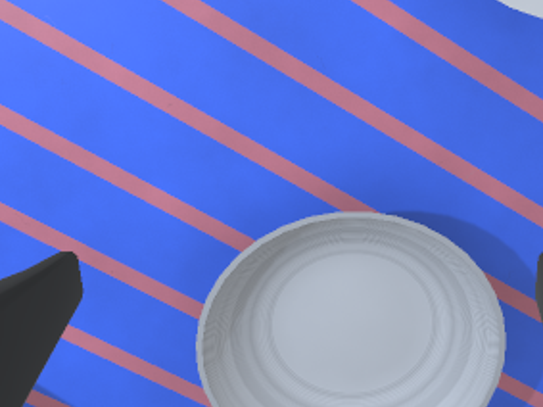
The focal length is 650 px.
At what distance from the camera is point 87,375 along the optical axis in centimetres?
38.0

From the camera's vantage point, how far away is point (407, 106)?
0.301 m

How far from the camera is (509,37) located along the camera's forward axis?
28.1 cm

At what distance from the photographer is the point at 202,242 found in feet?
1.121

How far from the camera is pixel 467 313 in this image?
1.072 ft

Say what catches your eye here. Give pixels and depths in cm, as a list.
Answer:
- bowl (350, 344): 35.2 cm

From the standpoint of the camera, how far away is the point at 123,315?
0.363 meters
